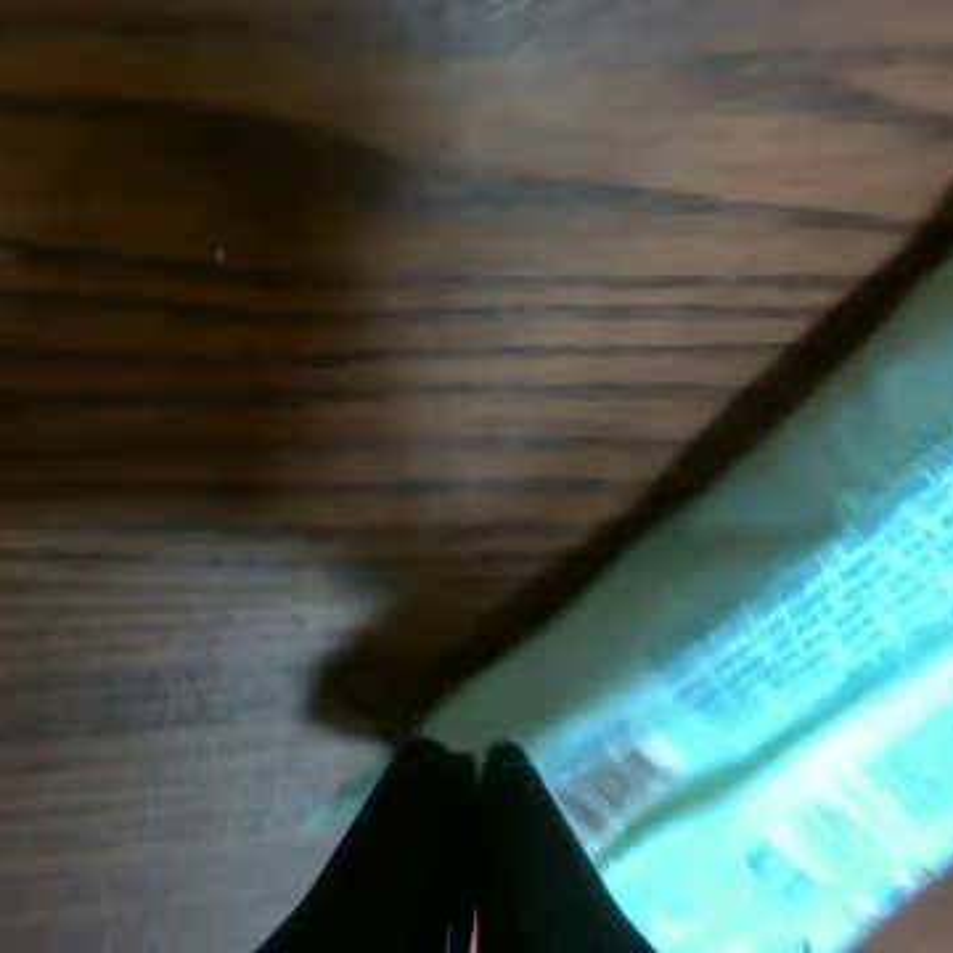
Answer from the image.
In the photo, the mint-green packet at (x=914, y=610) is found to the right of the gripper.
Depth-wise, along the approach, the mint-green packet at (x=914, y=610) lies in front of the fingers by 1.0 cm.
